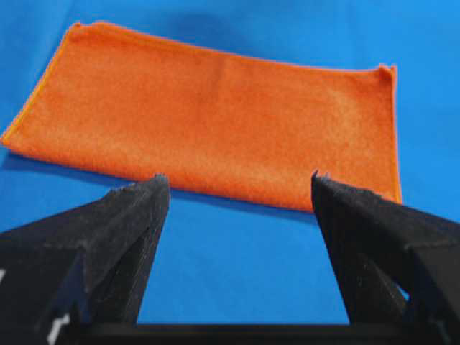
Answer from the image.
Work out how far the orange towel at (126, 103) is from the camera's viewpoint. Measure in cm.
about 37.6 centimetres

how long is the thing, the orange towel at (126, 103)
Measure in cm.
about 29.9 centimetres

